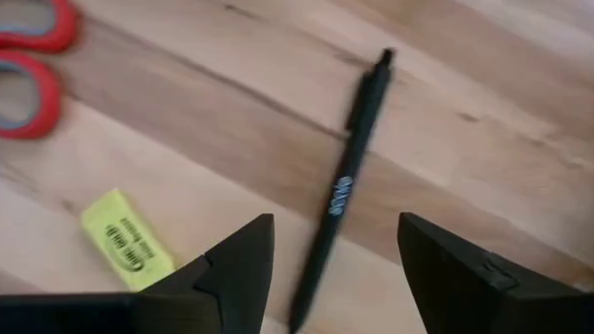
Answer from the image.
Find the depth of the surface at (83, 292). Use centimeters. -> 16.3 centimeters
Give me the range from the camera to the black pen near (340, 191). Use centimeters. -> 15.3 centimeters
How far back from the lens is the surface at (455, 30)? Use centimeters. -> 15.8 centimeters
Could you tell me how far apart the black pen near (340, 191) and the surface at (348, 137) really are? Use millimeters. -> 27 millimeters
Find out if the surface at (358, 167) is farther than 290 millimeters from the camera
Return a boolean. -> False
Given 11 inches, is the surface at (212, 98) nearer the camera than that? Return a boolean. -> True
